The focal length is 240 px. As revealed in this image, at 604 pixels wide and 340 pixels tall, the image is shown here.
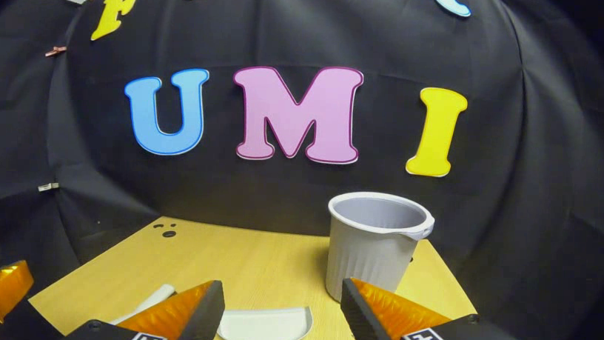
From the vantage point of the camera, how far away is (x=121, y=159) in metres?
0.724

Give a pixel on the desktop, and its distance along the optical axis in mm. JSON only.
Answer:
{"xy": [263, 258], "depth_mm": 639}

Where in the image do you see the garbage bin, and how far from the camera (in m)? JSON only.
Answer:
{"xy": [373, 252], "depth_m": 0.386}

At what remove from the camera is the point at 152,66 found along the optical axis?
1.989 feet

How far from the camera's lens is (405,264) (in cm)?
40.8

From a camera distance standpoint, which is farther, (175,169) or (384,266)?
(175,169)

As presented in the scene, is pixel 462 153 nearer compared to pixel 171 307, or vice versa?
pixel 171 307

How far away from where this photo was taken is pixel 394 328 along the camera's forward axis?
0.084m

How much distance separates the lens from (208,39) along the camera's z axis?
0.578m

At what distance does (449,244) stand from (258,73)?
94.4cm

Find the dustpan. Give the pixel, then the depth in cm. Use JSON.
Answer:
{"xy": [265, 329], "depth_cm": 35.8}

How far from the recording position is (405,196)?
70.4 cm

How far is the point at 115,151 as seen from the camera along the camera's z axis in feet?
2.340

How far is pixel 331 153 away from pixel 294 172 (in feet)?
0.419

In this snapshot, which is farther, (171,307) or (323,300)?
(323,300)

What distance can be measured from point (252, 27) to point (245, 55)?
0.109m

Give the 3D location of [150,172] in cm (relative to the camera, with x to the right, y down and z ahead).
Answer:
(-54.9, 0.2, 73.6)

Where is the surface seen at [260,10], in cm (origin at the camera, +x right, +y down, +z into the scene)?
(-10.7, -54.2, 54.2)

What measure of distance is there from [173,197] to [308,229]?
0.503 meters

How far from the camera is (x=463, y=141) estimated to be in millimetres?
626
